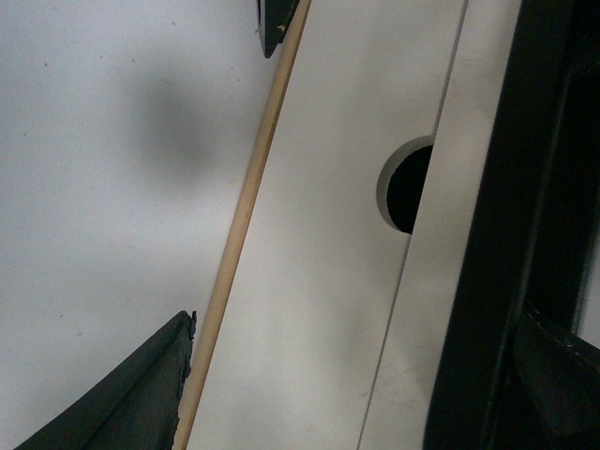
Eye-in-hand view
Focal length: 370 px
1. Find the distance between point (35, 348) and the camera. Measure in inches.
6.9 in.
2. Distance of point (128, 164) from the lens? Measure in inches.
7.6 in.
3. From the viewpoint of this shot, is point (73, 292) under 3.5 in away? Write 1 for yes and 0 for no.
0
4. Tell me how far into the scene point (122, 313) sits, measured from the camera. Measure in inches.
7.8 in.
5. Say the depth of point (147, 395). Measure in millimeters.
77 mm.
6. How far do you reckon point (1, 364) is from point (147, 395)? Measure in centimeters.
13.9 cm.
